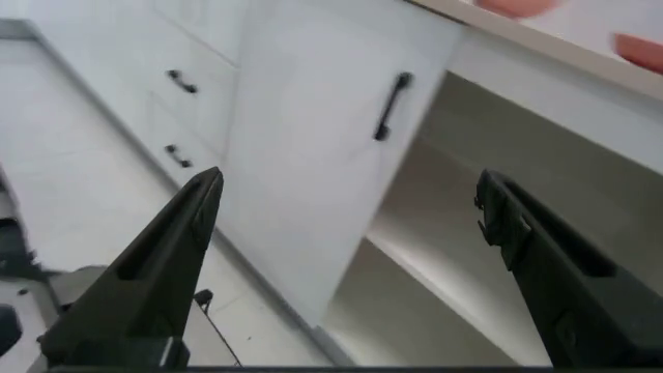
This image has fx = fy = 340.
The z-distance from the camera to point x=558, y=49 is 323 millimeters.
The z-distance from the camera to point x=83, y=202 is 960 millimeters.
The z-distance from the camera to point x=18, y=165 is 1024 millimeters.
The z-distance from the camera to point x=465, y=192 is 690 millimeters.
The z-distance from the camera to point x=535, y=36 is 333 millimeters.
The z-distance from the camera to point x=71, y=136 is 1159 millimeters.
